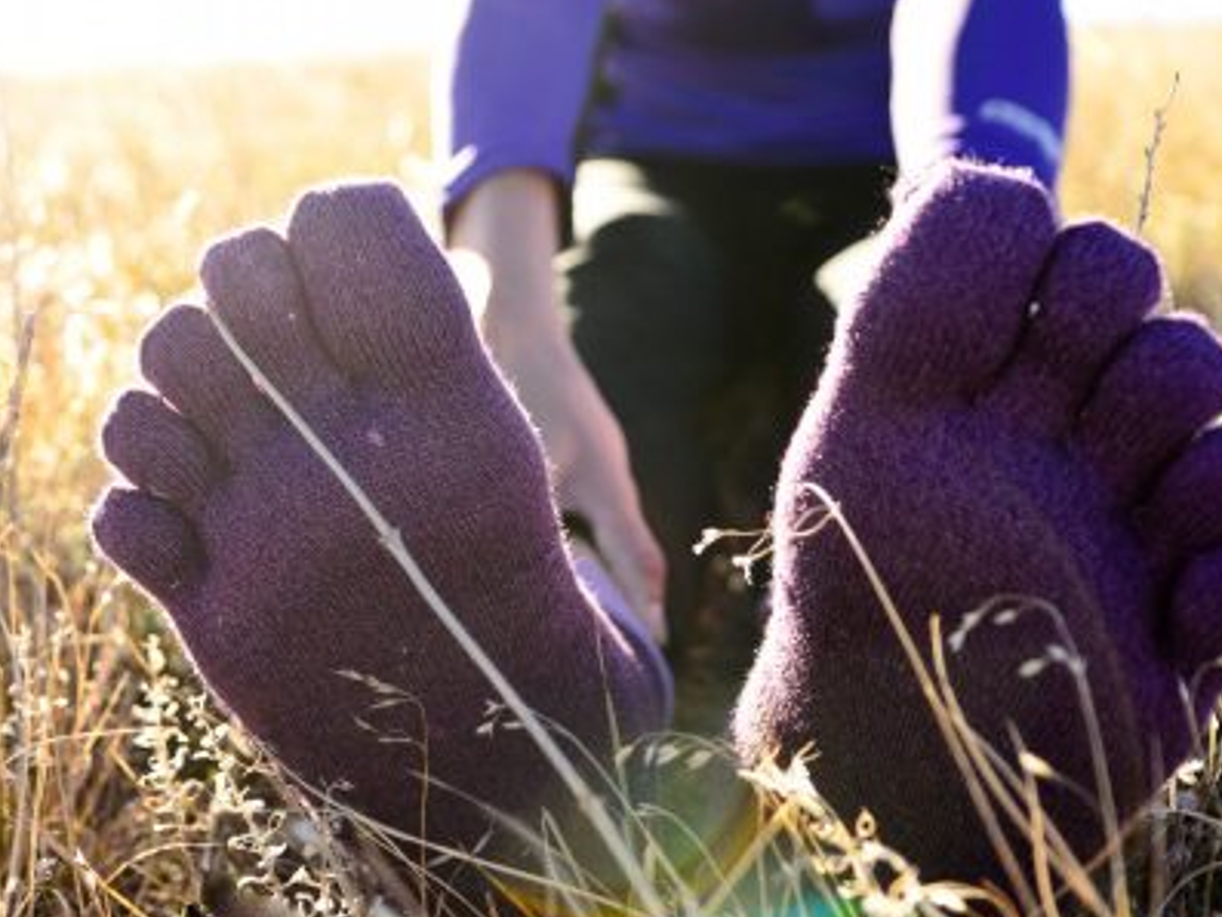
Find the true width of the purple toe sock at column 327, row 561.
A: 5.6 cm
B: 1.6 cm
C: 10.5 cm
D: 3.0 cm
C
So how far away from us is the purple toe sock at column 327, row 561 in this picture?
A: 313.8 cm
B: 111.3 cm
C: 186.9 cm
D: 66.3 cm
D
